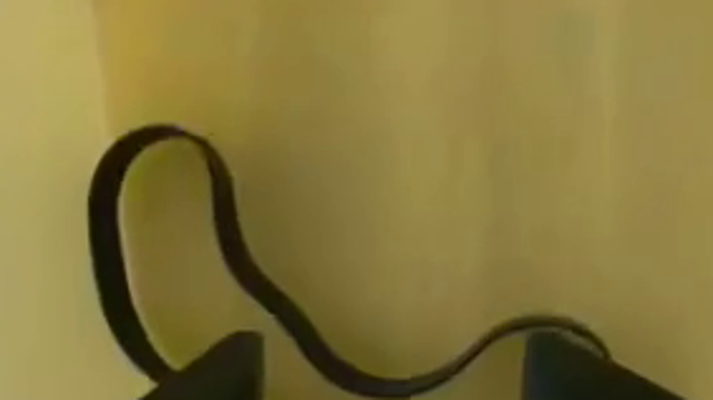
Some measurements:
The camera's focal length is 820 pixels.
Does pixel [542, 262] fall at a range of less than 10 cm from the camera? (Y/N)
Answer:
N
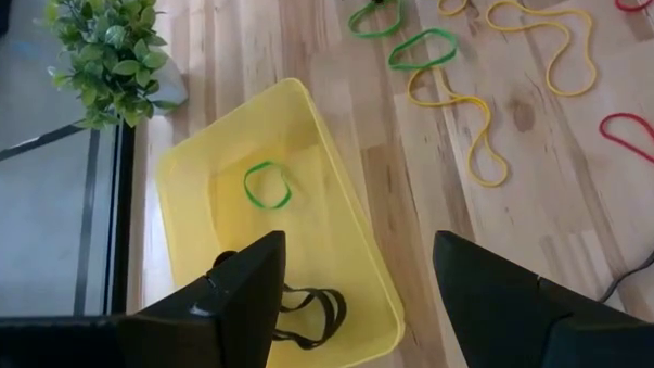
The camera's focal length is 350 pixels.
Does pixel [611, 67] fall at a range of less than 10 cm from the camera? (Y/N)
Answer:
N
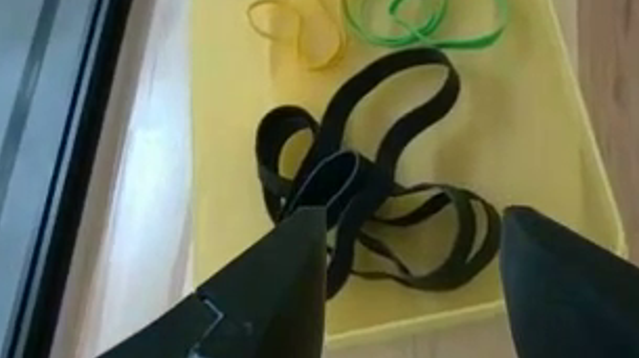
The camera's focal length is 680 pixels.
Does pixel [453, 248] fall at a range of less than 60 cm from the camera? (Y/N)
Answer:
Y
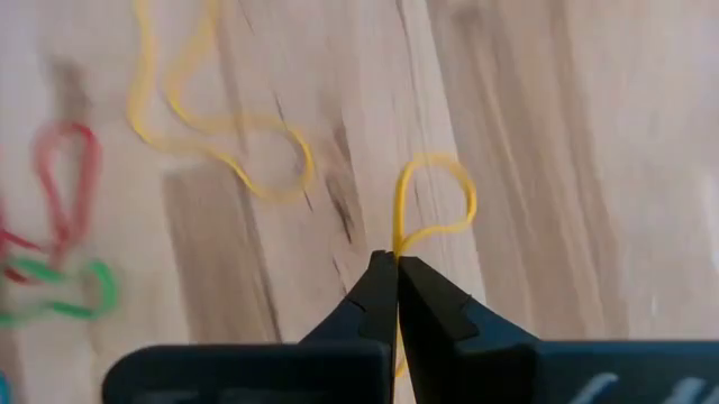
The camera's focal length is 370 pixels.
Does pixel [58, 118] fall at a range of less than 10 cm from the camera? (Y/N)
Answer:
N
